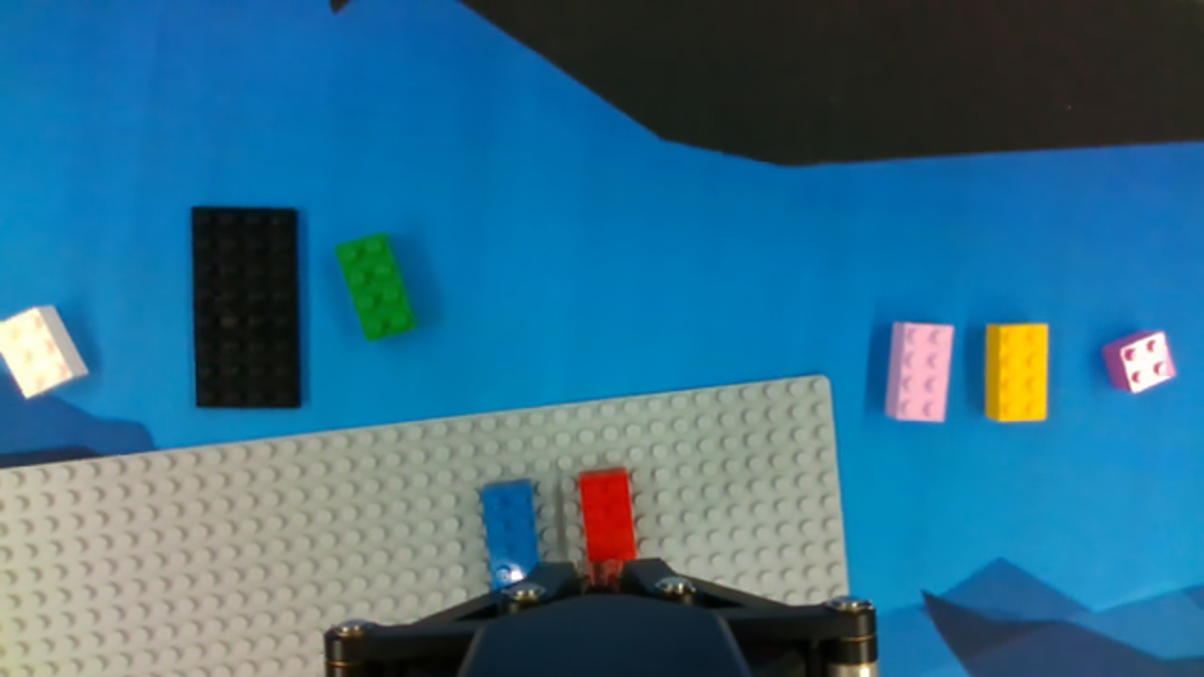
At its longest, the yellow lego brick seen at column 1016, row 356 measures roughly thirty-two millimetres.
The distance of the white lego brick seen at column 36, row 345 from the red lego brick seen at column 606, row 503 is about one hundred eighty-six millimetres.
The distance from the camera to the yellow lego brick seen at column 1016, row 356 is two hundred eighty-three millimetres.
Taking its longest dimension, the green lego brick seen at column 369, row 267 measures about thirty-one millimetres.
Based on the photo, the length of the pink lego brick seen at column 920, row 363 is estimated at thirty-two millimetres.
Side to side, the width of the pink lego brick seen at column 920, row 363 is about nineteen millimetres.
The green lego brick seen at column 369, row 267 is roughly seventeen millimetres across.
